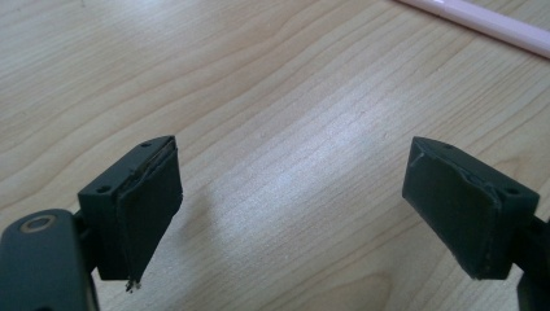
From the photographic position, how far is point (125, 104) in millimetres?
137

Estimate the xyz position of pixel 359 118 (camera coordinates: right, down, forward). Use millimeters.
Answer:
(40, -18, 133)

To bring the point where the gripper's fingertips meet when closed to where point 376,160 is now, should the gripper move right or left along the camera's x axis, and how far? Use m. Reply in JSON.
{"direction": "right", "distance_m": 0.035}

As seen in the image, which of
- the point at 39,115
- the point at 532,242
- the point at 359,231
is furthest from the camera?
the point at 39,115

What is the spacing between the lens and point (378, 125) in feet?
0.433

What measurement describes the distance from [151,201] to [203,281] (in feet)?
0.148

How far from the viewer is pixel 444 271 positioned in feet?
0.349

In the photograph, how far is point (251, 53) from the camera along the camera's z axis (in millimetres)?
150

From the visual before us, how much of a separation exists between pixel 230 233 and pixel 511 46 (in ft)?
0.579

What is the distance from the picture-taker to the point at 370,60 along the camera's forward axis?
0.485 ft

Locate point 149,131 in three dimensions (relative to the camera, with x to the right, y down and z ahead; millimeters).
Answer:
(-59, -11, 131)

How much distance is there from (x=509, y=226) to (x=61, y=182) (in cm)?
15.7

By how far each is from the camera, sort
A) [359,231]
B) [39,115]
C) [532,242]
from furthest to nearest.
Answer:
[39,115] → [359,231] → [532,242]

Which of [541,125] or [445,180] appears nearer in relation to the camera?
[445,180]

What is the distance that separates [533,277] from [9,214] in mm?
175

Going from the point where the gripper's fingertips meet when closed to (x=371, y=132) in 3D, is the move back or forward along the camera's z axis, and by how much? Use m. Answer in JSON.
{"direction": "forward", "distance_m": 0.019}

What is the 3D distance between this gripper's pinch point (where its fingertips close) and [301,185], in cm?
1.4

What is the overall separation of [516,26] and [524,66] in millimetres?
24

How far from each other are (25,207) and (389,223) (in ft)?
0.496

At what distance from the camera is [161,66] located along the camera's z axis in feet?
0.481

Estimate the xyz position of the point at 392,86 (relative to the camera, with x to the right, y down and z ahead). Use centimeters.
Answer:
(5.9, -3.5, 14.1)

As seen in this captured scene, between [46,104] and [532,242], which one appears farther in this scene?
[46,104]

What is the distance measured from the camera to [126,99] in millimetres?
139

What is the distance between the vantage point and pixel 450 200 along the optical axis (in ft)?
0.252

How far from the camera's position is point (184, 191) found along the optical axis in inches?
4.72

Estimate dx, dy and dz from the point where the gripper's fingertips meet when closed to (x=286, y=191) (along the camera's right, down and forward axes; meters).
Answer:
(-0.005, 0.013, 0.008)
